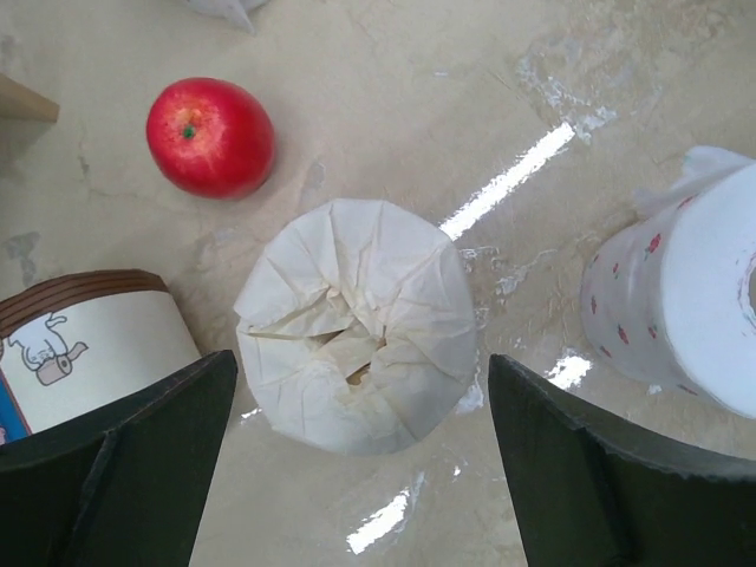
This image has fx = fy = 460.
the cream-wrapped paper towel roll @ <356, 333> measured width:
10.8 cm
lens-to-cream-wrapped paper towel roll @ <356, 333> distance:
20.6 cm
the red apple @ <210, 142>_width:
7.6 cm
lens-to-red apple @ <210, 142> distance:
27.2 cm
